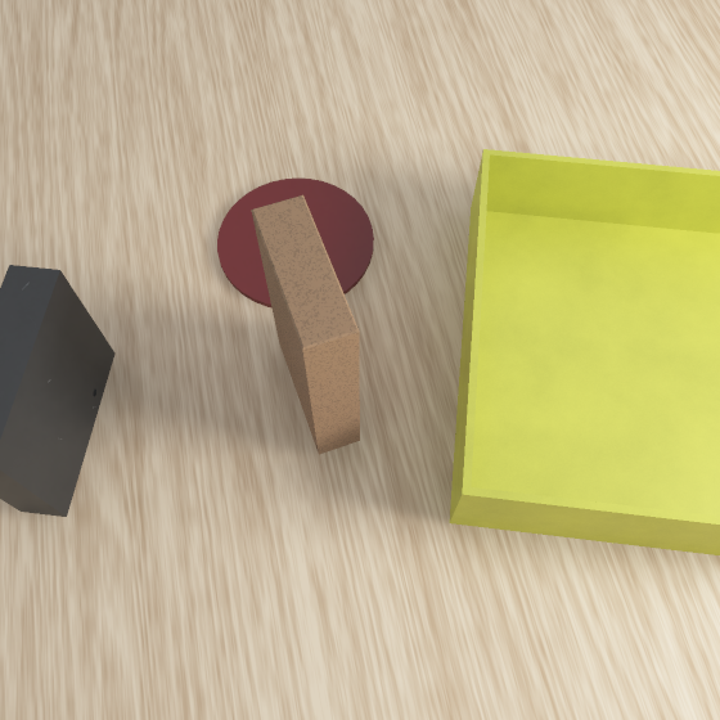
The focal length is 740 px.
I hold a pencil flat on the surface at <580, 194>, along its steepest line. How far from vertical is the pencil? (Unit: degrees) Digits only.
0

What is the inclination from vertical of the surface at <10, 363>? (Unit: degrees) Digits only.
90

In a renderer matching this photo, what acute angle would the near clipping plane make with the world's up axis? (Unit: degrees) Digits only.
64

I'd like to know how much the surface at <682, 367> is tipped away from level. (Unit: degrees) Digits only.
0

